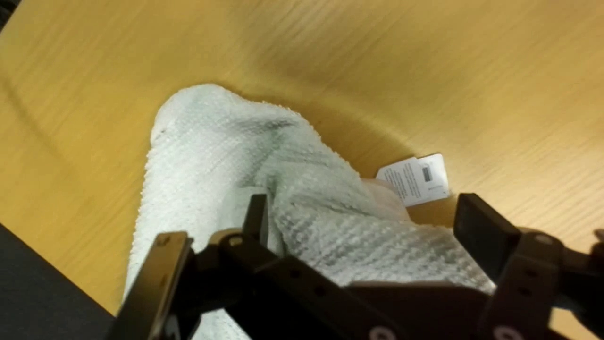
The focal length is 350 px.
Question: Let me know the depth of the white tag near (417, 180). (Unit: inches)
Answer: 9.5

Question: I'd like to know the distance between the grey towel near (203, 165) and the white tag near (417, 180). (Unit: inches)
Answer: 5.9

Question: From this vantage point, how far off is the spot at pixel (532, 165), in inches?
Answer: 9.1

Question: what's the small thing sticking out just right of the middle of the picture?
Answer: it's a white label with printing and a barcode on it.

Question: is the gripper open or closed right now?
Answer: the gripper is open, with its two black fingers spread apart.

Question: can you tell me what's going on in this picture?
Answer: a black gripper is reaching over a crumpled, pale textured cloth lying on a light wood surface.

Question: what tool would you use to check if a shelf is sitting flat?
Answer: a spirit level

